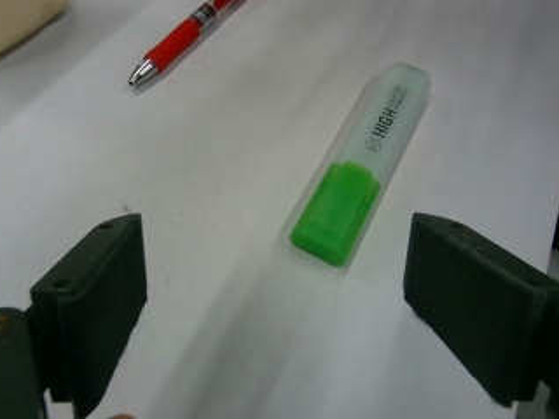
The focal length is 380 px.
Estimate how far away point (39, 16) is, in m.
0.211
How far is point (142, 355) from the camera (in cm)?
13.5
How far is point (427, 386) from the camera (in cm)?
13.4
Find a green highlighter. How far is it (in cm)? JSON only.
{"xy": [360, 166], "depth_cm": 16.3}
